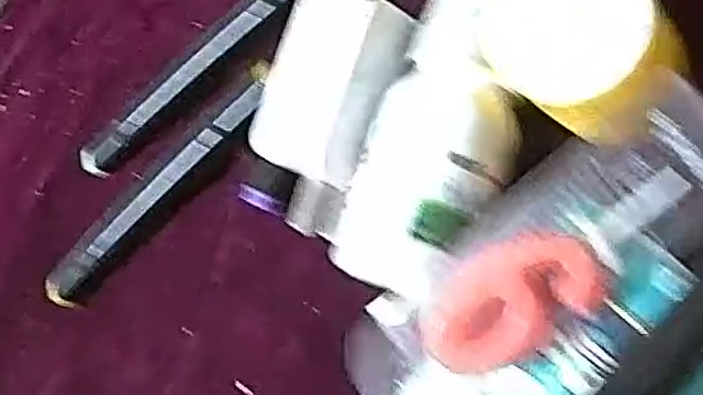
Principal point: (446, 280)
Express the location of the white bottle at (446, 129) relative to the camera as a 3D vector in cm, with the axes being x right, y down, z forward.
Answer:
(0.7, -3.1, 18.1)
